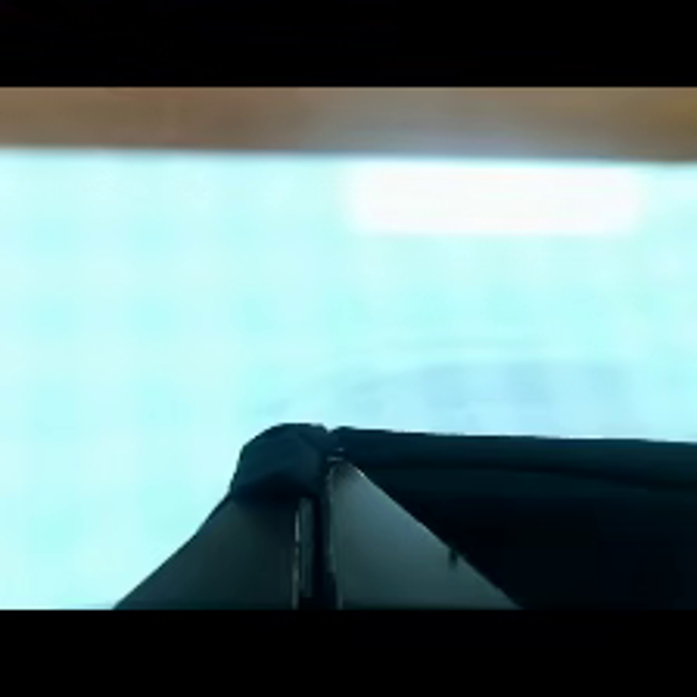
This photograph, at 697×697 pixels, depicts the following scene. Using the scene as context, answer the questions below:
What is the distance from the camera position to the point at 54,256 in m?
0.588

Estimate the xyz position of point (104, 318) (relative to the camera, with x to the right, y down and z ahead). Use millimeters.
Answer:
(-170, -32, 577)

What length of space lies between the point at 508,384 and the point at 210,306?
0.847ft

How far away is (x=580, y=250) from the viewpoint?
70.6cm

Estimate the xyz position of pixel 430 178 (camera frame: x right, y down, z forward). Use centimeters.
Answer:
(9.9, -17.0, 70.0)

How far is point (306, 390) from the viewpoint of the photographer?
0.591m

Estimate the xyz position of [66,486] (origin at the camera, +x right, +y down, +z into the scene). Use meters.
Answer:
(-0.180, 0.088, 0.521)

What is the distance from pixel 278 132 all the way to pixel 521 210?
0.239m

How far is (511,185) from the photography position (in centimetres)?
71.8

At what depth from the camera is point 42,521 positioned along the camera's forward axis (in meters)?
0.509

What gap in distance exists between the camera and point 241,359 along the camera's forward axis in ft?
1.932

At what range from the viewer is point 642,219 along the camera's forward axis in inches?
29.01

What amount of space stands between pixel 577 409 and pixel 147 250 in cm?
38.4

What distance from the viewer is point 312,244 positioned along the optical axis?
64.4 centimetres

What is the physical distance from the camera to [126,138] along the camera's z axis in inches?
25.27

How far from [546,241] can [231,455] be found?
36.2cm

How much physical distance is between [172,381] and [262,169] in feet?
0.708

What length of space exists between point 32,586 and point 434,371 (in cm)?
34.1
